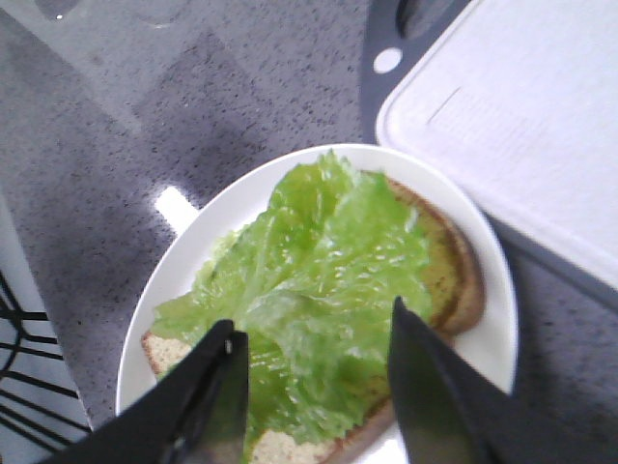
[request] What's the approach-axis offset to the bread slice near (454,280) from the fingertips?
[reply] 52 mm
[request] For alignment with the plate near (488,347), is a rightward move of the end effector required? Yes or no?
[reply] yes
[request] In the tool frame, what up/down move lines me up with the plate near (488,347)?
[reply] down 30 mm
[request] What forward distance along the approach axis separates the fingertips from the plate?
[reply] 44 mm
